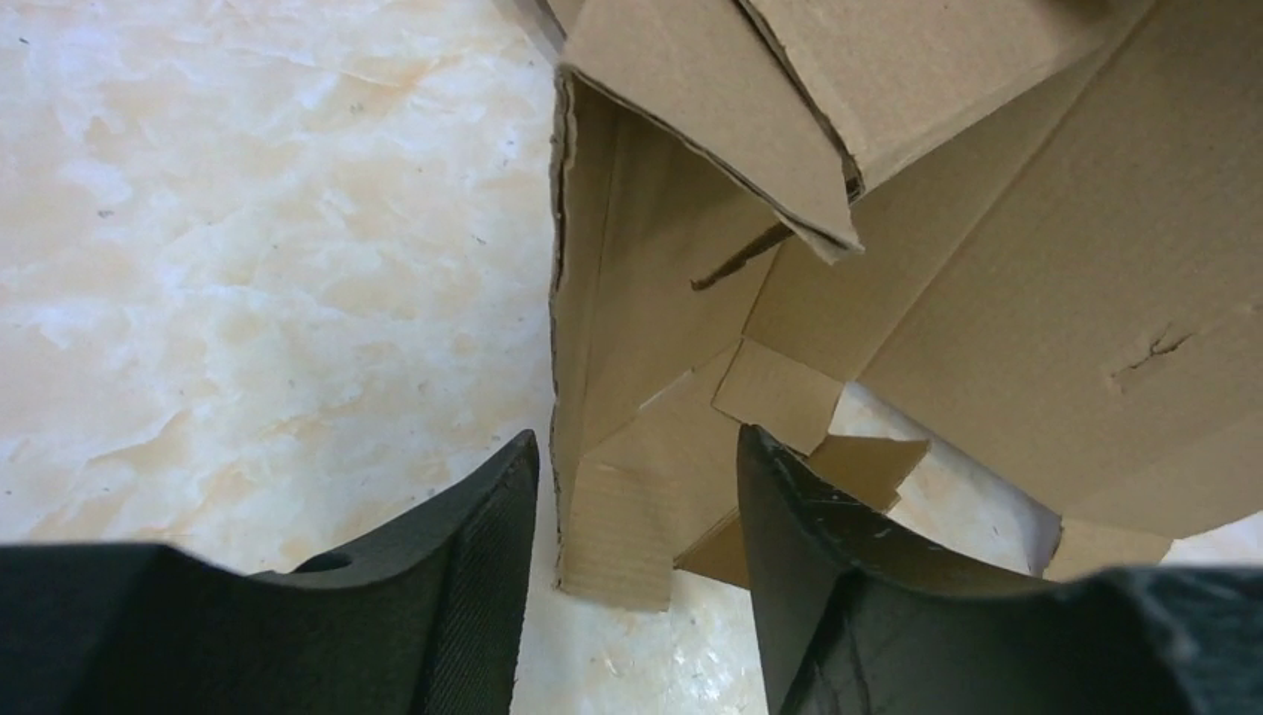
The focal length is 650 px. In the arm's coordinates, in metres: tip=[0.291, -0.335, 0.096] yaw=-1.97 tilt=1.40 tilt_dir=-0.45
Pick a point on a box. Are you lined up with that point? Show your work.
Box: at (913, 197)
Going straight down, the gripper lands at: (642, 441)
Offset right in the picture ≈ 0.075 m
Offset up in the picture ≈ 0.073 m
Picture right, in the arm's axes = (cos(yaw), sin(yaw)) = (cos(-1.97), sin(-1.97)) = (-0.389, -0.921)
Picture up, in the arm's axes = (-sin(yaw), cos(yaw)) = (0.921, -0.389)
Move = offset right × picture right + offset up × picture up = 0.075 × (-0.389, -0.921) + 0.073 × (0.921, -0.389) = (0.038, -0.097) m
New position = tip + move = (0.291, -0.335) + (0.038, -0.097) = (0.329, -0.432) m
Distance to move = √(0.038² + (-0.097)²) = 0.104 m
Lined up (within 0.02 m)? 0.104 ≥ 0.02, so no
